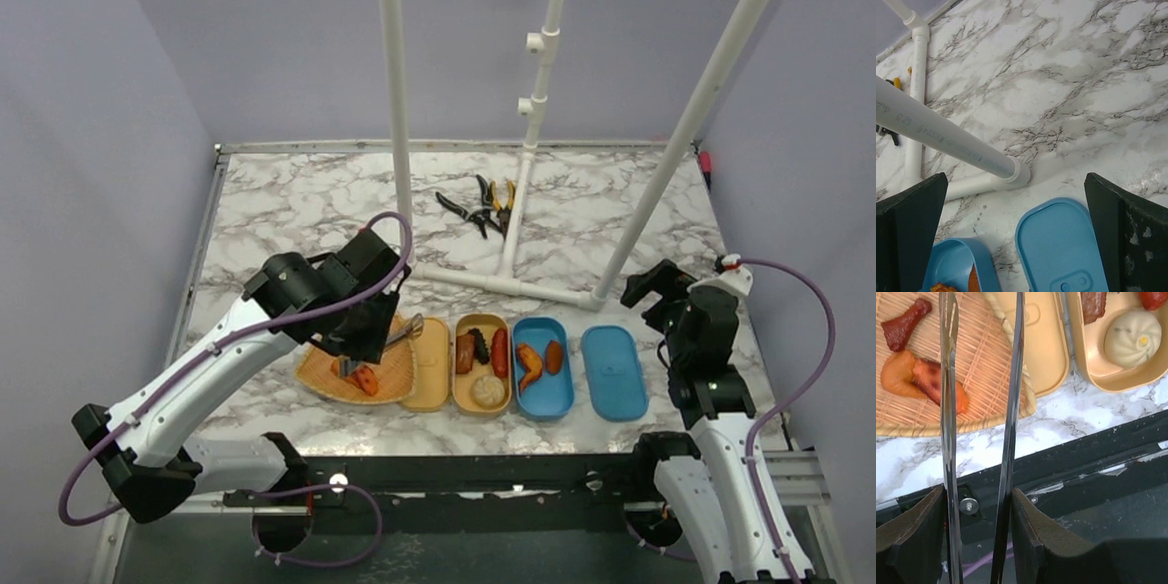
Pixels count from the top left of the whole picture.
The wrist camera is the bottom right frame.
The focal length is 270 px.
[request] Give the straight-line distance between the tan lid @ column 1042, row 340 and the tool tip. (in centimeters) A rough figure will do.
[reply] The tan lid @ column 1042, row 340 is 23 cm away.
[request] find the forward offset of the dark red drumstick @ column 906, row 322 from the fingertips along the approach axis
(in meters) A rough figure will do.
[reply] The dark red drumstick @ column 906, row 322: 0.20 m.
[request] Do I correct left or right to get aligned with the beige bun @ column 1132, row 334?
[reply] Right.
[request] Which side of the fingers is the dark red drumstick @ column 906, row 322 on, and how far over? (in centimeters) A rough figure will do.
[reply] Maybe 8 cm to the left.
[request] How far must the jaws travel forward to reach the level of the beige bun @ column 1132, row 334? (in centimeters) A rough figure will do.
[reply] Around 20 cm to go.
